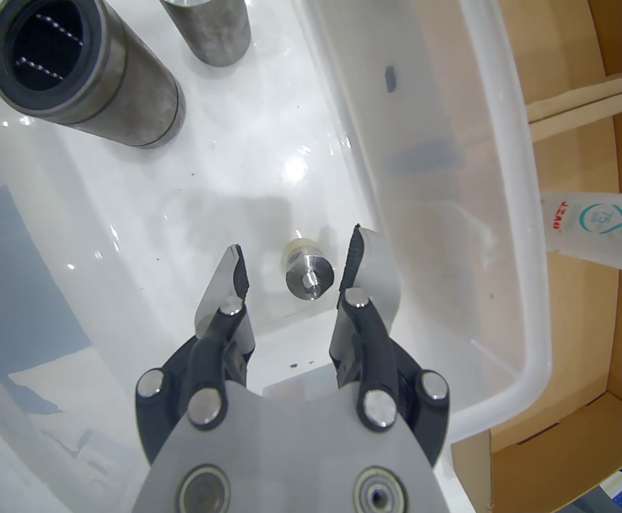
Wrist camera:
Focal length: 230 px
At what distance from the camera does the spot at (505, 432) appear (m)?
0.215 m
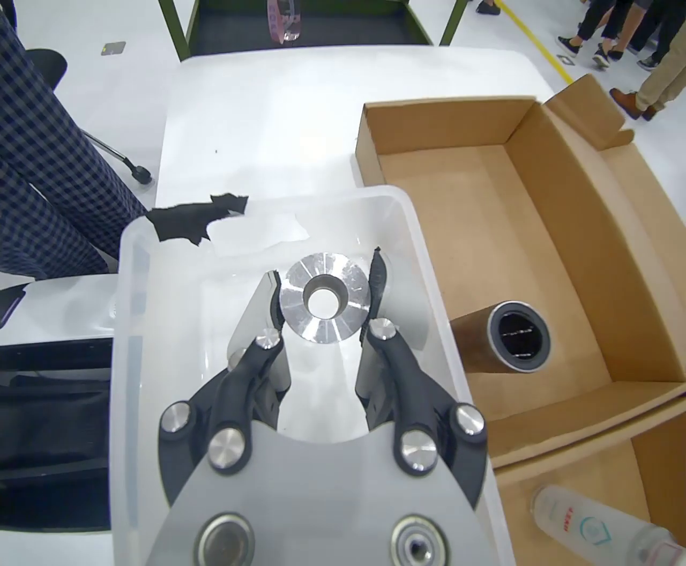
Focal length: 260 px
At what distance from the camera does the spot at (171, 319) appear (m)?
0.215 m
